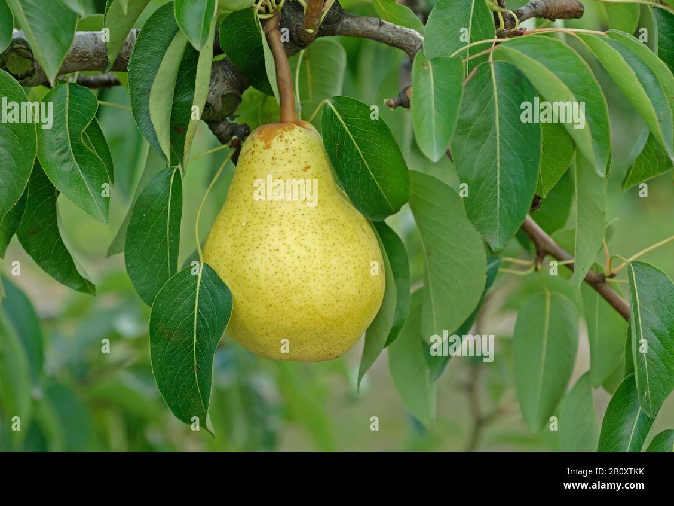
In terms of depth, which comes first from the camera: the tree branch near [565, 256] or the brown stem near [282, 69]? The brown stem sits closer.
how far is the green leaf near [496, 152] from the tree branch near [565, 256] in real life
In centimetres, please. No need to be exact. They're about 17 cm apart.
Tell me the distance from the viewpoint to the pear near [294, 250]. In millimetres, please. Roughly 499 mm.
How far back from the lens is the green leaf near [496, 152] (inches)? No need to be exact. Looks like 19 in.
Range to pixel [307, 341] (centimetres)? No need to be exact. 51 cm or so.
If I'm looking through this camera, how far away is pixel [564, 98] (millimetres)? About 456 mm from the camera.
